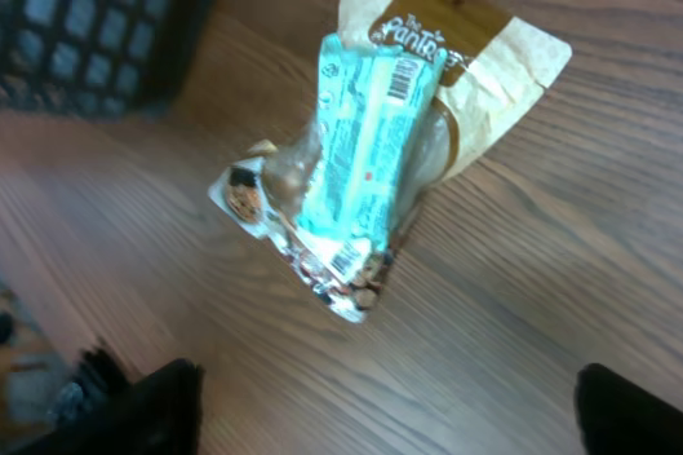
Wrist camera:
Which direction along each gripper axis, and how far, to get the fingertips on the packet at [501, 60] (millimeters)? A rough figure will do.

60 to the right, 60 up, 198 forward

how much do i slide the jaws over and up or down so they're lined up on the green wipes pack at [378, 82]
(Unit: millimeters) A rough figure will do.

13 to the left, 49 up

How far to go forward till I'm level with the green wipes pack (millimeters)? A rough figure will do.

185

